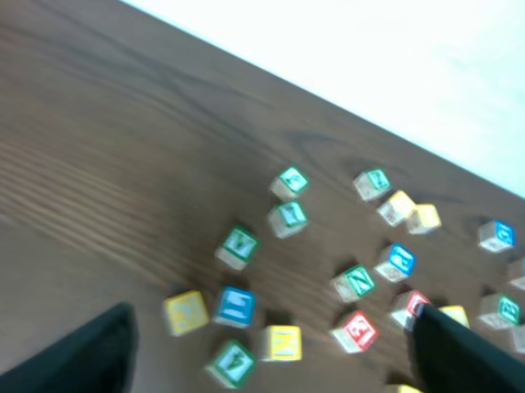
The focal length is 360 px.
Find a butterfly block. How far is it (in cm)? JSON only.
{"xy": [356, 334], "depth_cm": 36.2}
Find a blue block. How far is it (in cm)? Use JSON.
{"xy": [238, 301], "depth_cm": 34.1}
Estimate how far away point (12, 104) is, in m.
0.392
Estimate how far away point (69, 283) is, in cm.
33.1
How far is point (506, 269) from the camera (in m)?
0.508
